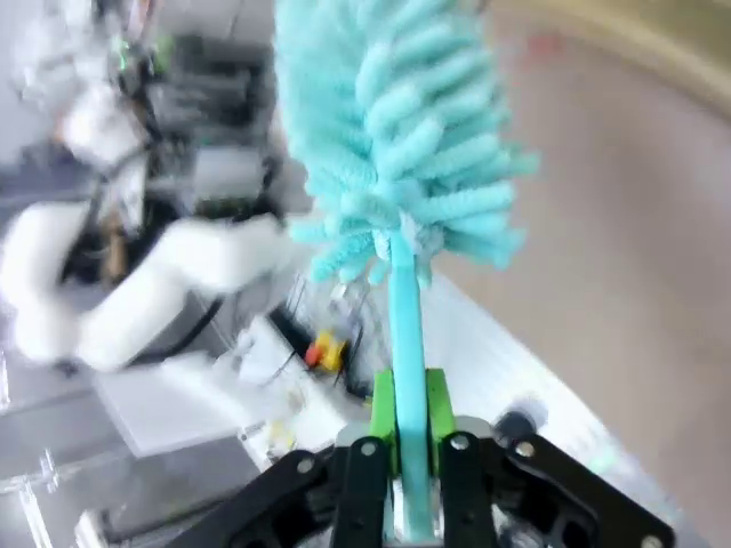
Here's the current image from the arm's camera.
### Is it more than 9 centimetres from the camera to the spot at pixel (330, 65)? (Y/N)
Y

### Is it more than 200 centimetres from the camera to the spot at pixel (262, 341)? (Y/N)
N

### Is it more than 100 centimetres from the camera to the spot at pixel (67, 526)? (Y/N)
Y

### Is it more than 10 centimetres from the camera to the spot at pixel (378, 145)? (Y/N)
Y

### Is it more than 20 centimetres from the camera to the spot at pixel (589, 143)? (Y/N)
Y

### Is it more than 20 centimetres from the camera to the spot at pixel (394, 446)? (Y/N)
N

